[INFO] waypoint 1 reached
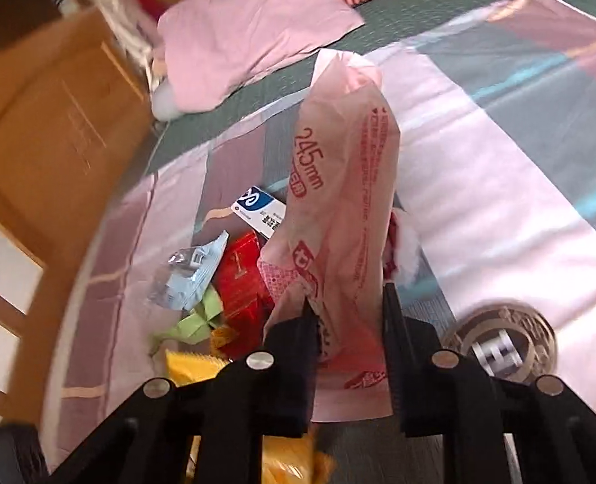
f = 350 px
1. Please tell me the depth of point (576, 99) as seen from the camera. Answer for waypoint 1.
Approximately 257 mm
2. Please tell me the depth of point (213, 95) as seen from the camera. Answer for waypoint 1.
Approximately 749 mm
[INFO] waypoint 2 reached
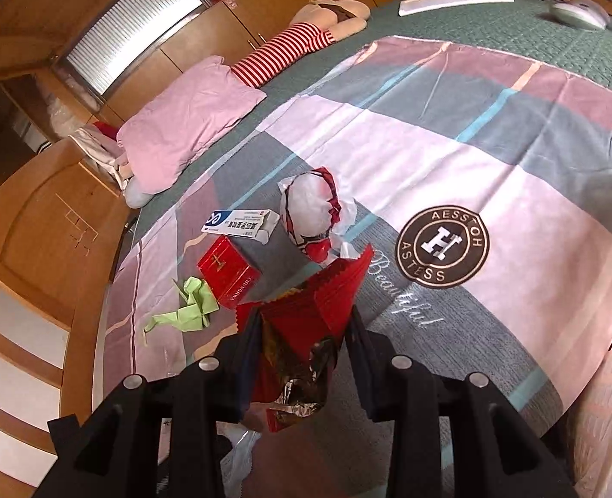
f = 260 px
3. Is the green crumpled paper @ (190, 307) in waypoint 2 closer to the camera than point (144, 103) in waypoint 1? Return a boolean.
True
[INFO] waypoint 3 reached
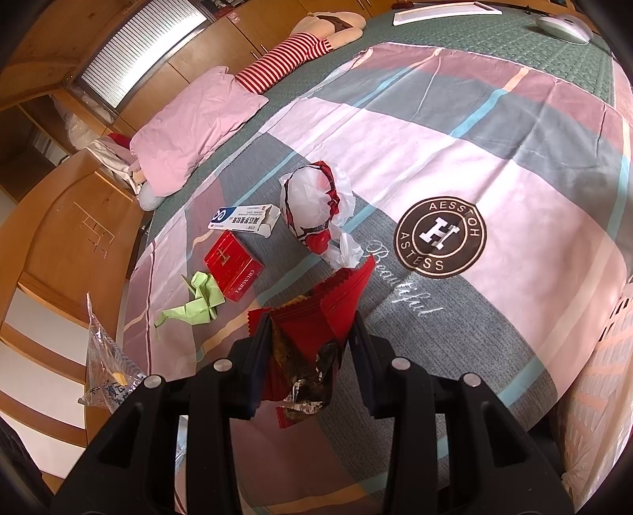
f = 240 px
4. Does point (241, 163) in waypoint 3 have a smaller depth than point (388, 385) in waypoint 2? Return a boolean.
False
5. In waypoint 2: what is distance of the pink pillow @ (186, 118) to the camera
Approximately 696 mm
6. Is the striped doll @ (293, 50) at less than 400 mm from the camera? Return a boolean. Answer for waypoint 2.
False
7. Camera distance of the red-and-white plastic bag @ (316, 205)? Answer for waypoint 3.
Approximately 208 mm
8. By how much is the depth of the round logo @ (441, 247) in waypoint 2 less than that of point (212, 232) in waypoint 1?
253 mm
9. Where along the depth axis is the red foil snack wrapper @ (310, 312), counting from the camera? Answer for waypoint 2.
Approximately 101 mm
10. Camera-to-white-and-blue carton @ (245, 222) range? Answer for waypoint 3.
Approximately 304 mm
